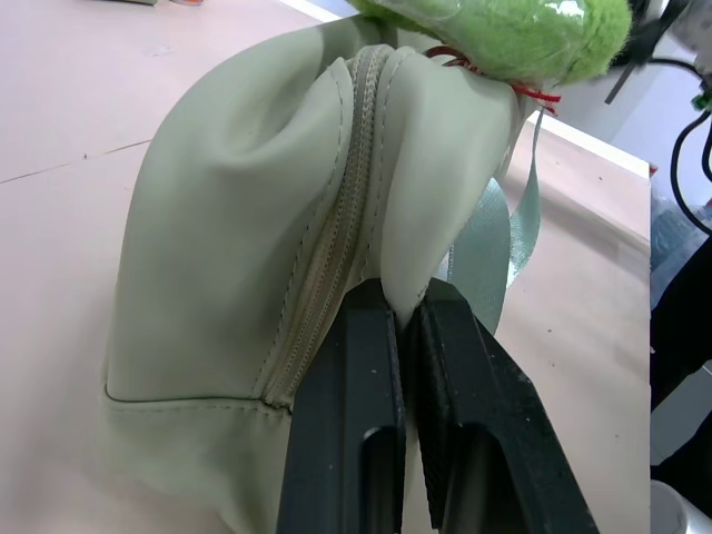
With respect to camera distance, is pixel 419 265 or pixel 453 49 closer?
pixel 419 265

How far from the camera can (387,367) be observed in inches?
2.50

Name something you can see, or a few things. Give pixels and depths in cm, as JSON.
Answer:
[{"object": "pouch", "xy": [244, 256], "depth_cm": 9.2}]

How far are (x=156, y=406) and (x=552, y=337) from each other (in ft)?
0.820

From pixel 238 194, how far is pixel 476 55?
0.060 meters

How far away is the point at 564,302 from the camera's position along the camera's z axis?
32.0 centimetres

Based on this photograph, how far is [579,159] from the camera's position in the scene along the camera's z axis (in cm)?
61.0

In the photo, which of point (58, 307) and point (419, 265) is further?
point (58, 307)

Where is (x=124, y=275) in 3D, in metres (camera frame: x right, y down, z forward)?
(-0.051, 0.002, 0.093)

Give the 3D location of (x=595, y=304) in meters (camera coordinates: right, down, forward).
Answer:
(0.178, 0.028, 0.332)

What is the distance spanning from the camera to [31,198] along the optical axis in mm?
234

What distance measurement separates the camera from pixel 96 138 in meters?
0.293

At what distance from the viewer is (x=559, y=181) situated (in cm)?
50.6

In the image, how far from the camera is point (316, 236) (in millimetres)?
94

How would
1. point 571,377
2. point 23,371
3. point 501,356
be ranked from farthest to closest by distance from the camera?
point 571,377 → point 23,371 → point 501,356

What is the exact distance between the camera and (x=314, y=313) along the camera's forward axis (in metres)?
0.099

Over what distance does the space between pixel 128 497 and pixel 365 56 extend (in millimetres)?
145

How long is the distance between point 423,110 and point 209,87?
46 millimetres
